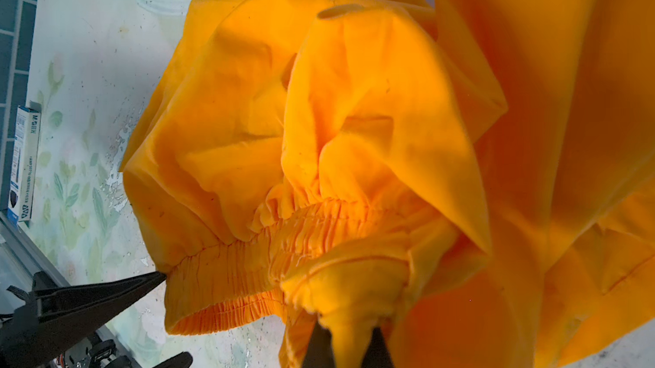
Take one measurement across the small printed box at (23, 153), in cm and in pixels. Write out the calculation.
Actual span ≈ 18.5 cm
Edges: (18, 220), (28, 108)
Span in pixels = sqrt((28 - 18)^2 + (220 - 108)^2) = 112 px
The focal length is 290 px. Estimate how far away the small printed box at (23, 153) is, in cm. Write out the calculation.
Depth = focal length * actual span / span in pixels = 290 * 18.5 / 112 = 47.9 cm
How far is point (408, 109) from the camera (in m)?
0.115
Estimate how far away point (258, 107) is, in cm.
20.7
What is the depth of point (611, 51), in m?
0.134
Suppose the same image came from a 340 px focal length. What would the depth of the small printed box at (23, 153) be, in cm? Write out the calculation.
Depth = focal length * actual span / span in pixels = 340 * 18.5 / 112 = 56.2 cm
